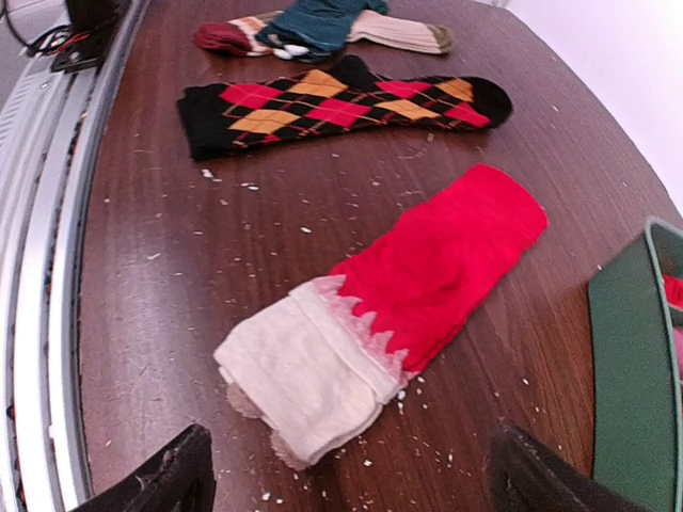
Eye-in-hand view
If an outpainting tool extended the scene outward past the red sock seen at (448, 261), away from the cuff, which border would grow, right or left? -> Right
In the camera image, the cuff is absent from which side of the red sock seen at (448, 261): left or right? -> Right
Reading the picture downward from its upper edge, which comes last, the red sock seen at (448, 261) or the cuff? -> The cuff
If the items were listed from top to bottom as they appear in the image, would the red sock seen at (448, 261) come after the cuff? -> No
